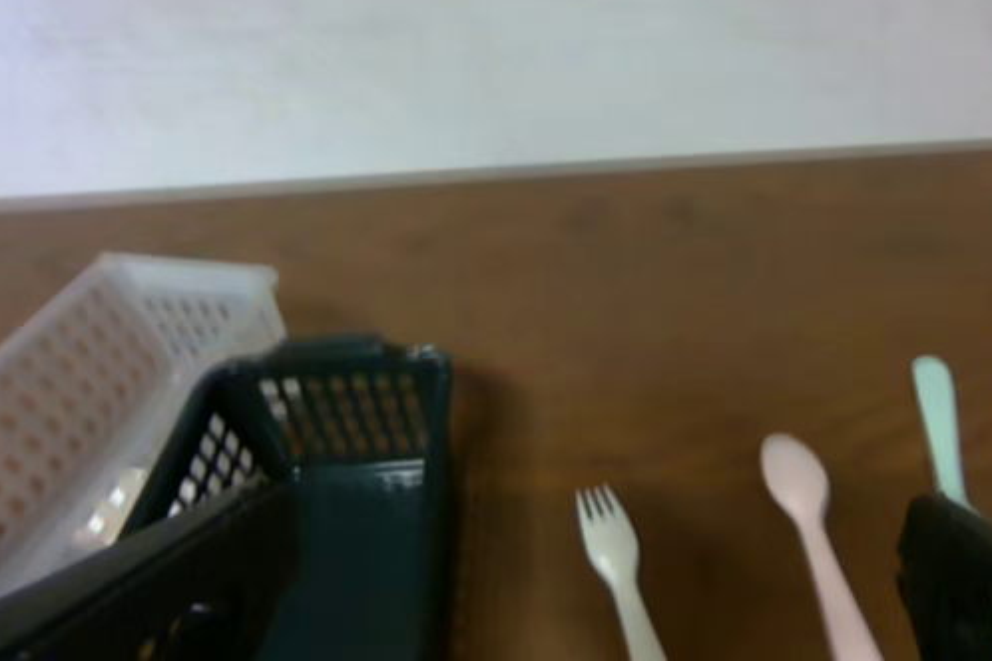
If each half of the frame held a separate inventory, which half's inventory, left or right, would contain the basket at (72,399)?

left

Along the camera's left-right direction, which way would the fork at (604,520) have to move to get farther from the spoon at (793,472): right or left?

left

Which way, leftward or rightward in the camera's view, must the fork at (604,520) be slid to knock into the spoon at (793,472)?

rightward

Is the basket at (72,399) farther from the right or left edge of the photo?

right

